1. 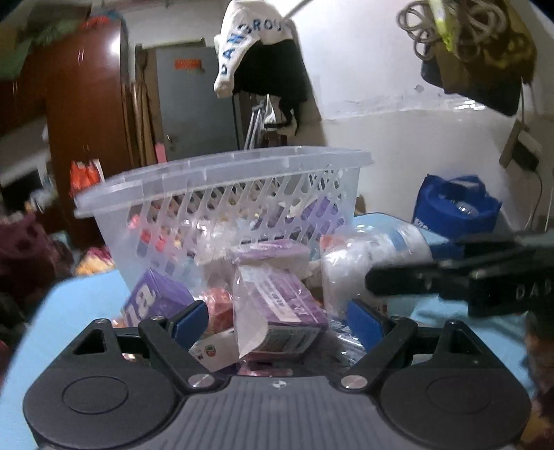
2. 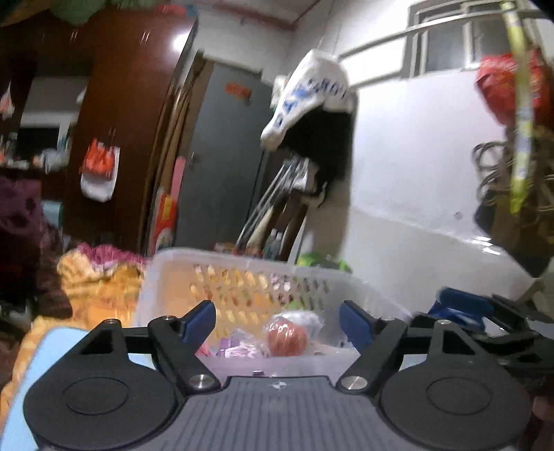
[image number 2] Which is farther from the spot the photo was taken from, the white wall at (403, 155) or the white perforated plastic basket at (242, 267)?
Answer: The white wall
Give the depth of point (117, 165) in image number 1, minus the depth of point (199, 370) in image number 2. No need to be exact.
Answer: 1.80 meters
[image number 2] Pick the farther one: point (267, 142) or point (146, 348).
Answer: Point (267, 142)
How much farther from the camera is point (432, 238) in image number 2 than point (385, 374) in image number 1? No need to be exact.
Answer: 0.73 meters
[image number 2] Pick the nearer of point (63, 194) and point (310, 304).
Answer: Point (310, 304)
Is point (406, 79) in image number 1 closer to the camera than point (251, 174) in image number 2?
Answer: Yes
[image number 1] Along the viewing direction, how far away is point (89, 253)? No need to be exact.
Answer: Approx. 1.03 meters
